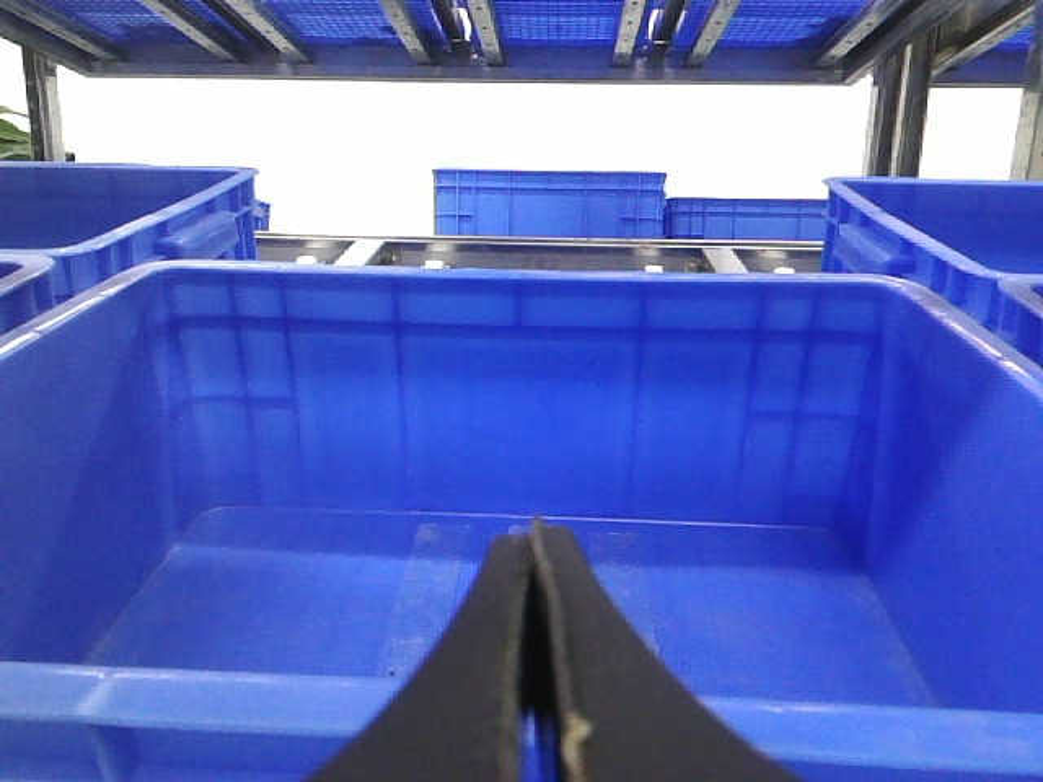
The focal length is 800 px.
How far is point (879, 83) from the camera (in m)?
1.865
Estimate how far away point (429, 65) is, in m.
2.063
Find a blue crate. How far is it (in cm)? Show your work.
Position in the image: (580, 204)
Opposite edges: (435, 202), (661, 206)
Size in the image = √((661 - 435)² + (206 - 202)²) = 226 px
Actual size ≈ 42.4 cm
Depth = focal length · actual size / size in the image = 800 · 42.4 / 226 = 150.1 cm
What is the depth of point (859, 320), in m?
0.448
